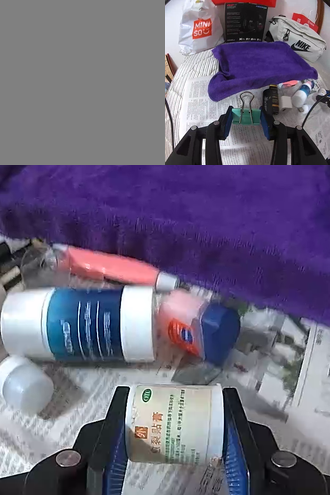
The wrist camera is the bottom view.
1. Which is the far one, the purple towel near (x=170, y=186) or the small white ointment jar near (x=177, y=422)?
the purple towel
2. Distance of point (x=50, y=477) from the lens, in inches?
2.7in
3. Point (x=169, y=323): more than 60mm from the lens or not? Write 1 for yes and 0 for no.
1
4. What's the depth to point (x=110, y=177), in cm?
25.9cm
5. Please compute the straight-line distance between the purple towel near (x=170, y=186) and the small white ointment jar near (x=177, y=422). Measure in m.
0.206m
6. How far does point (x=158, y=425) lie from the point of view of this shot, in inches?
3.8in
